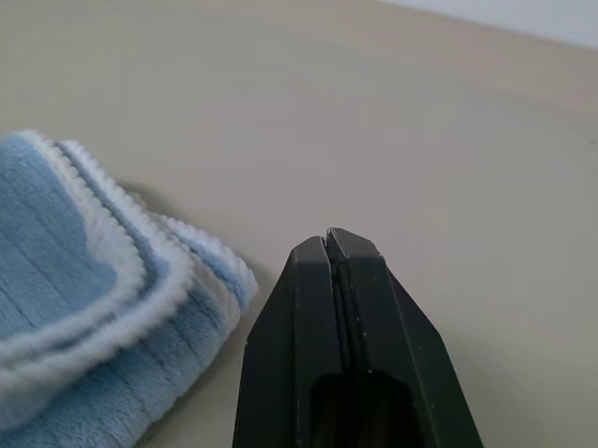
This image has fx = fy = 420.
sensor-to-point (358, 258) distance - 7.5 cm
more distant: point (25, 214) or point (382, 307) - point (25, 214)
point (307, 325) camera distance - 6.3 cm
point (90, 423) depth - 11.6 cm
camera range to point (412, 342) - 6.3 cm
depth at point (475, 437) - 5.5 cm
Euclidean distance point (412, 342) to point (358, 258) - 1.8 cm
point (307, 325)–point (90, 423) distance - 9.0 cm
